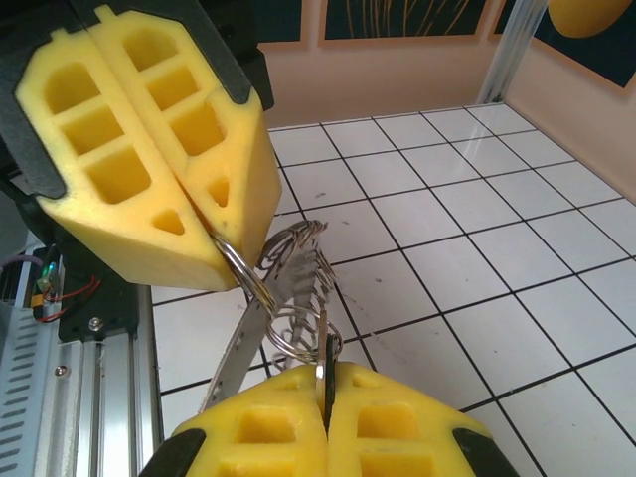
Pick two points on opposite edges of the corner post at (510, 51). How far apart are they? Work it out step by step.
Actual span ~ 5.4 cm
Edge pixels: (498, 45), (522, 57)
Apparent span = sqrt((522 - 498)**2 + (57 - 45)**2) = 27 px
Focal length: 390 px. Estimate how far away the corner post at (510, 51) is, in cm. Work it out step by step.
Depth = focal length * actual span / apparent span = 390 * 5.4 / 27 = 78.0 cm
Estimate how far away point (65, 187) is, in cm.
7.9
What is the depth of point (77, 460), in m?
0.31
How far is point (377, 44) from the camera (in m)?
0.70
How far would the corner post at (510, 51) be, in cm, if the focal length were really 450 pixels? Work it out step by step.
Depth = focal length * actual span / apparent span = 450 * 5.4 / 27 = 90.0 cm
